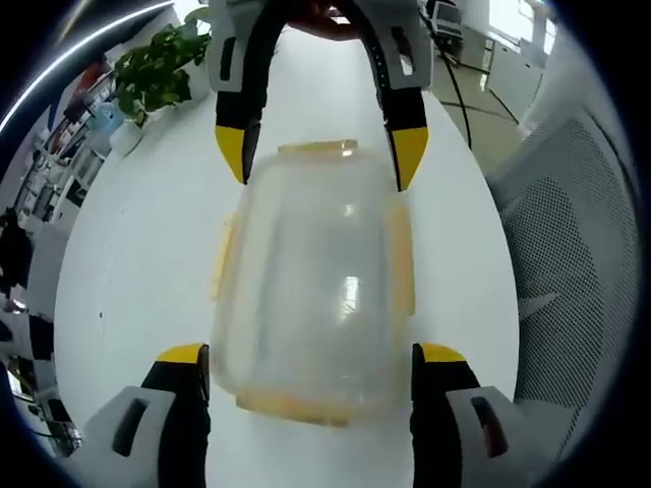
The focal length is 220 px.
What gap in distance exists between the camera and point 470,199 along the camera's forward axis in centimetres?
19.0

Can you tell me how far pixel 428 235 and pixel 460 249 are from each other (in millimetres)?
35

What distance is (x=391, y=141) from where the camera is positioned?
10.6 cm

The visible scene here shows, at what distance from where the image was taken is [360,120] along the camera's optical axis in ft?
0.86

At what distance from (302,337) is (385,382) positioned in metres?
0.07

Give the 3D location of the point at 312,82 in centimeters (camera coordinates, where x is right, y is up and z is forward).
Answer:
(-1.7, 31.9, 33.5)

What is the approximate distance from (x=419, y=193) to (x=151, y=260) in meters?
0.35

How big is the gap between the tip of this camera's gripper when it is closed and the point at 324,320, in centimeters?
2.8

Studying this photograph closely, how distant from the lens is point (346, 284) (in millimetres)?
162

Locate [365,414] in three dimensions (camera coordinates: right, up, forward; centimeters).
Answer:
(3.6, -13.7, 13.3)

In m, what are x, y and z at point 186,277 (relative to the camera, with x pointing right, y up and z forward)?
(-0.156, -0.036, 0.214)

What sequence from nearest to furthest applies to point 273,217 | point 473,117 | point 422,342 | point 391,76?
point 391,76, point 422,342, point 273,217, point 473,117

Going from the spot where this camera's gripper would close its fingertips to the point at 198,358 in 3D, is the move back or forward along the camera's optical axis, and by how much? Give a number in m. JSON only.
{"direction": "back", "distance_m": 0.045}

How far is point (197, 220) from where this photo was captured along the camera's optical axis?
243 millimetres

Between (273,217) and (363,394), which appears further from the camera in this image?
(273,217)

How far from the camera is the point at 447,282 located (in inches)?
6.52

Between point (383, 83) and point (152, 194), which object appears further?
point (152, 194)

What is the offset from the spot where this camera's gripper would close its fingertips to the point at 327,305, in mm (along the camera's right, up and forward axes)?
(7, 6, 32)

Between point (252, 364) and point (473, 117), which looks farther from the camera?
point (473, 117)

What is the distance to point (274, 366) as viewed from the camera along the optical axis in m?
0.14

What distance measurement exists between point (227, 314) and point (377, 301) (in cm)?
13.2

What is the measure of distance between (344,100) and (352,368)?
1.177 feet

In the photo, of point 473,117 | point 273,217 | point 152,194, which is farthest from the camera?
point 473,117

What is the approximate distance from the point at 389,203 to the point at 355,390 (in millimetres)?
162

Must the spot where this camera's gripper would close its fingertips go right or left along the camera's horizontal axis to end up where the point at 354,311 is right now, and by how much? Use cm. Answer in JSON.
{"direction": "right", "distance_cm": 2.7}

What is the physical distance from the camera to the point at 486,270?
0.16 m

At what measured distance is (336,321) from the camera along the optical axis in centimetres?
15.0
